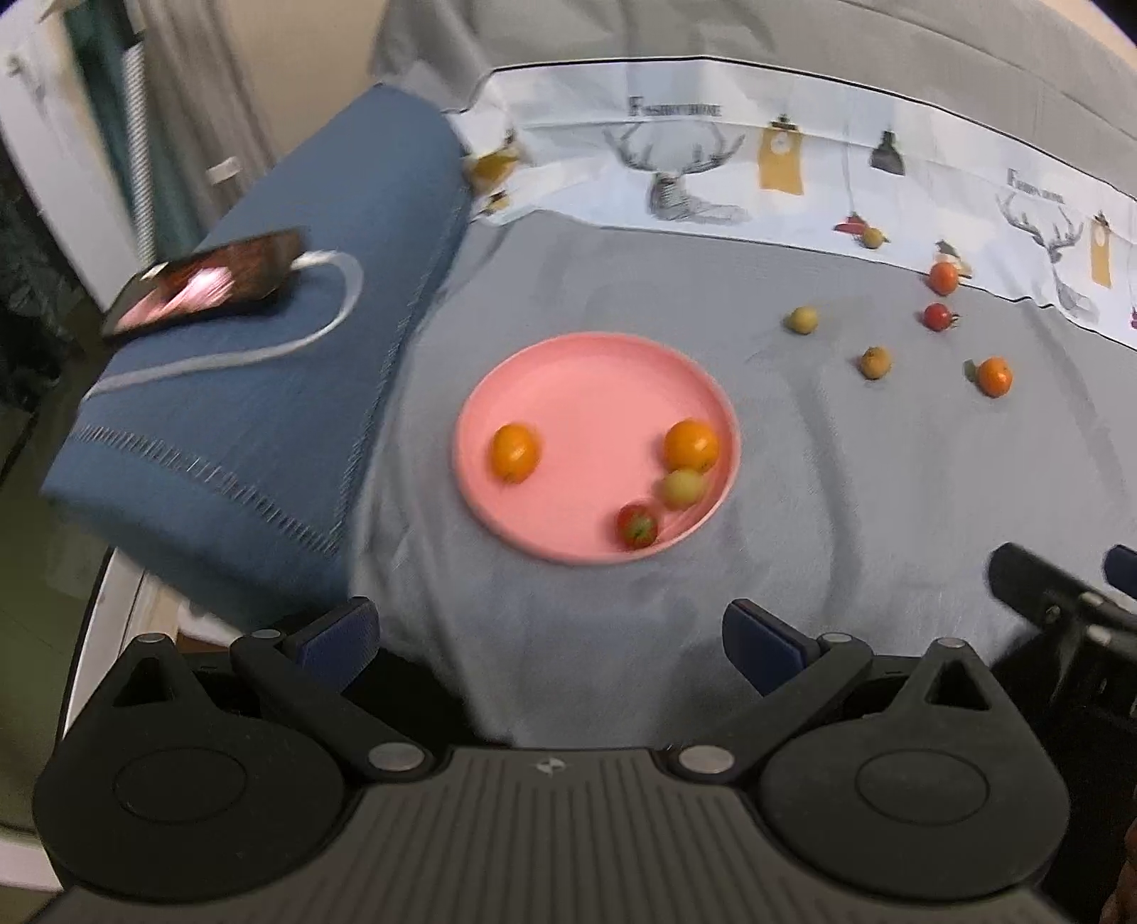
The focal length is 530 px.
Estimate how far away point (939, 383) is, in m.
0.402
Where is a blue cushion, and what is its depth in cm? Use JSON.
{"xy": [283, 332], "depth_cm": 28.7}
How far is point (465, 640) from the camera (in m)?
0.316
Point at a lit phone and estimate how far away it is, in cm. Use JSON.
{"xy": [207, 280], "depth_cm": 28.0}
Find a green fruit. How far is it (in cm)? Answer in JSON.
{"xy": [681, 487], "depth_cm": 34.2}
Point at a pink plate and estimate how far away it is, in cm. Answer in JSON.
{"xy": [590, 370], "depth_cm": 42.0}
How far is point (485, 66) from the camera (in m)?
0.509
